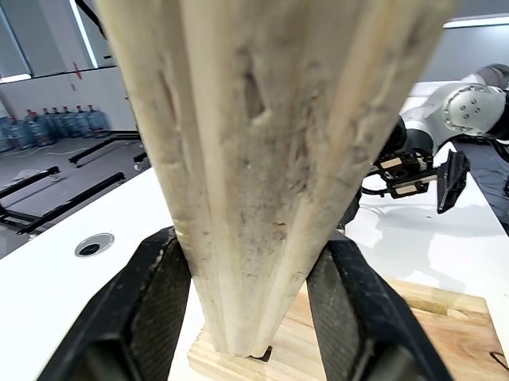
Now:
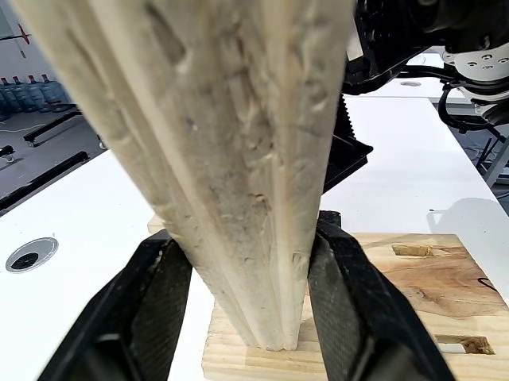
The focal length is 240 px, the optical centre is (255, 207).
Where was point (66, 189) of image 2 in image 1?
[119, 199]
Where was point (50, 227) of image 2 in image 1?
[108, 226]
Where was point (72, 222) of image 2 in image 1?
[124, 223]
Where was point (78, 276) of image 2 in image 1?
hidden
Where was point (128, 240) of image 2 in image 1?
hidden
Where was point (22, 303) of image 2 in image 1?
[88, 277]
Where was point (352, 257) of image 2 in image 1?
on the gripper
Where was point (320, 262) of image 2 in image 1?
on the gripper
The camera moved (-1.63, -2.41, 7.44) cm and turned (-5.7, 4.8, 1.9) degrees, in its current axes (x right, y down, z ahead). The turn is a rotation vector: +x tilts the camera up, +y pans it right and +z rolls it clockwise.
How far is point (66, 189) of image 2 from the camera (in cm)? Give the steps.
In image 1: (119, 199)
Lens distortion: small
Without the rotation = (119, 199) rotated by (5.7, -4.8, -1.9) degrees = (89, 179)
Disparity in x = 89 - 66 = 23 px
Pixels from centre = 89 - 255 = -166 px
Depth = (focal length * move right - pixels from centre * move ahead) / disparity = (240 * (-1.63) - (-166) * 7.44) / 23 = (-391.2 - (-1235.04)) / 23 = 843.84 / 23 = 36.7 cm
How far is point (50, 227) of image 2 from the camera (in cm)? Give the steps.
In image 1: (108, 226)
Lens distortion: small
Without the rotation = (108, 226) rotated by (5.7, -4.8, -1.9) degrees = (80, 208)
Disparity in x = 80 - 50 = 30 px
Pixels from centre = 80 - 255 = -175 px
Depth = (focal length * move right - pixels from centre * move ahead) / disparity = (240 * (-1.63) - (-175) * 7.44) / 30 = (-391.2 - (-1302)) / 30 = 910.8 / 30 = 30.4 cm
